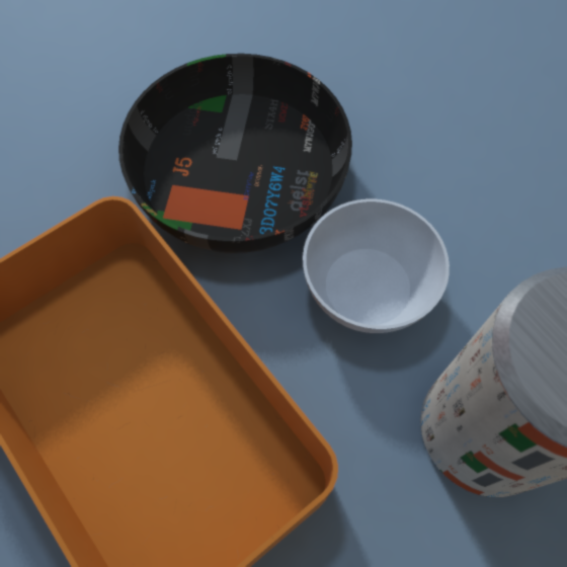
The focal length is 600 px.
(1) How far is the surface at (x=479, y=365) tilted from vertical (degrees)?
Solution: 0 deg
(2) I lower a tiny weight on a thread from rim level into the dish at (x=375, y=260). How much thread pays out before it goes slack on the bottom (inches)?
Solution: 1.2 inches
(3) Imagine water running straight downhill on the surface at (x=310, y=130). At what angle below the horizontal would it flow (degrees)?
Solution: 1 deg
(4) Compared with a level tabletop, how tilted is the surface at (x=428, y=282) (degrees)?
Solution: 66 deg
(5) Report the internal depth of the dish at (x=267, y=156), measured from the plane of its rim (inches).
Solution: 1.0 inches
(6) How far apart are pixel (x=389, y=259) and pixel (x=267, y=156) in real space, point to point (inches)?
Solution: 3.9 inches
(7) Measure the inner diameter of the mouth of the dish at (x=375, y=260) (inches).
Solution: 2.8 inches
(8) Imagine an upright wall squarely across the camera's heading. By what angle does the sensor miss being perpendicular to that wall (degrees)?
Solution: 25 deg
